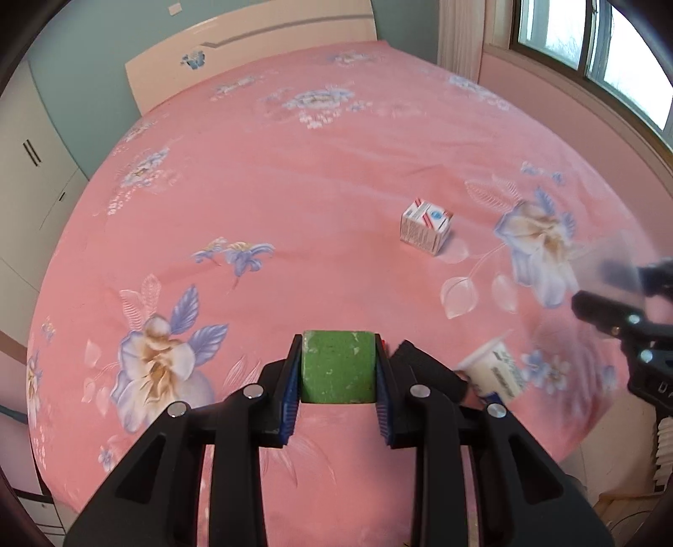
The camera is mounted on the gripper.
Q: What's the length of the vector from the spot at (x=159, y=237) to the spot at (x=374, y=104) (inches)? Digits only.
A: 24.0
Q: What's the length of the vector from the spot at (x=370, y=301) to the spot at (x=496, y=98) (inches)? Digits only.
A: 36.3
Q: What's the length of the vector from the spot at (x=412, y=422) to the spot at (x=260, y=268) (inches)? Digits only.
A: 11.7
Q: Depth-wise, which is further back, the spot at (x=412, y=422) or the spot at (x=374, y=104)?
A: spot at (x=374, y=104)
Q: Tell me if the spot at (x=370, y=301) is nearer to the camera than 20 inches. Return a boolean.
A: True
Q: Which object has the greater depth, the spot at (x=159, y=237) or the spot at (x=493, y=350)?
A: spot at (x=159, y=237)
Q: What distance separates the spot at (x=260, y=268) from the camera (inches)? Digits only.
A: 13.0
